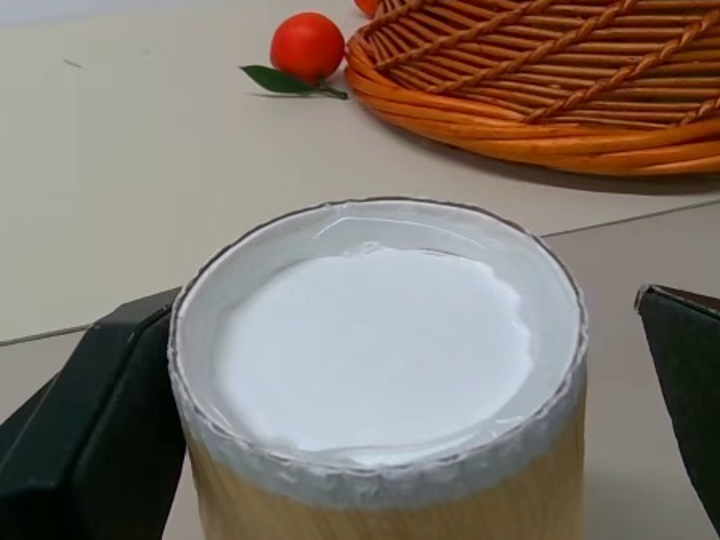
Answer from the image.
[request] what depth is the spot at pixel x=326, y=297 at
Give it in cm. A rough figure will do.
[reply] 9 cm
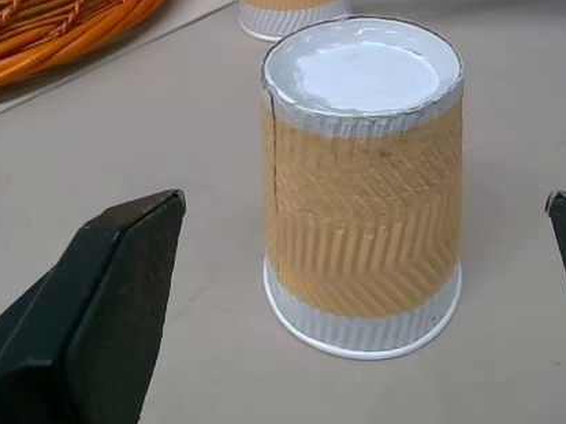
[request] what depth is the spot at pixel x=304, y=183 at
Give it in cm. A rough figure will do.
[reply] 15 cm
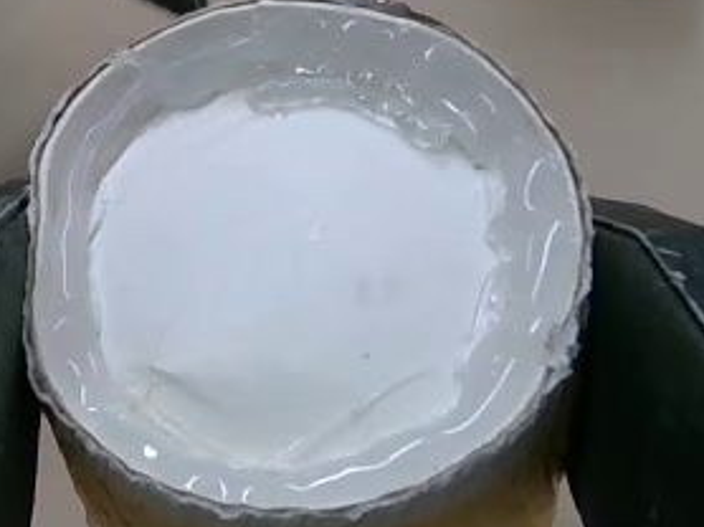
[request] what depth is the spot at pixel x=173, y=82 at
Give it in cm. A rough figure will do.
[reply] 10 cm
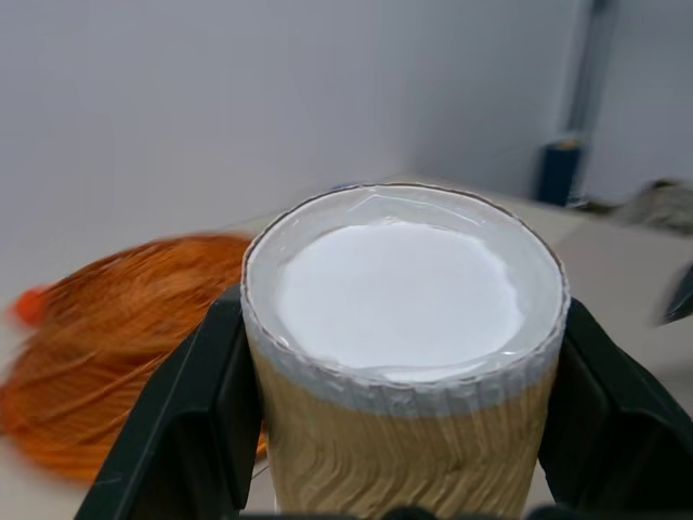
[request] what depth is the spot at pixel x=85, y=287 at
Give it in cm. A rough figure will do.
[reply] 32 cm
